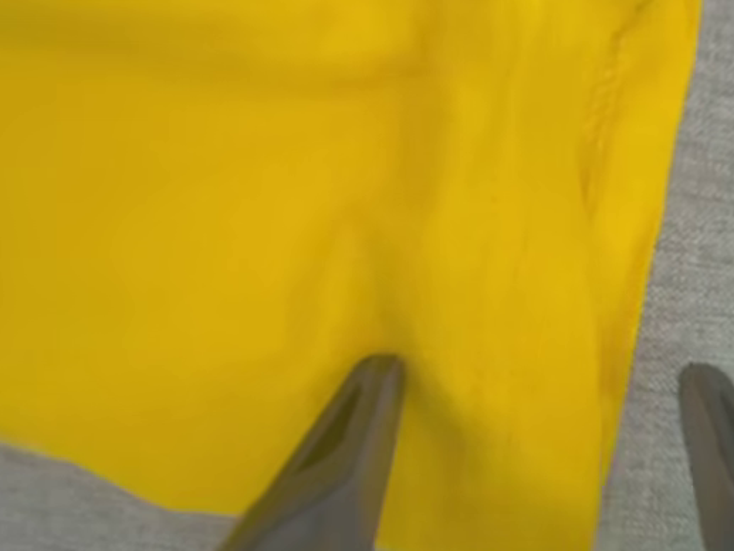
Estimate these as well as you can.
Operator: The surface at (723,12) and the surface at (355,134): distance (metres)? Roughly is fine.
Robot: Somewhere around 0.06 m.
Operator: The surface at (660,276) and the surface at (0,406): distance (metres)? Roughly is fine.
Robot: Somewhere around 0.11 m.
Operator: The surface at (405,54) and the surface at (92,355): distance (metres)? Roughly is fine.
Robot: Somewhere around 0.07 m.
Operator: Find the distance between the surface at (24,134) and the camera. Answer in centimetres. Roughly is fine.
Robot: Approximately 12 cm.
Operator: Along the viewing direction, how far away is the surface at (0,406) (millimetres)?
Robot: The camera is 121 mm from the surface at (0,406).
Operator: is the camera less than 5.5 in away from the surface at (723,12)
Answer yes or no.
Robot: yes
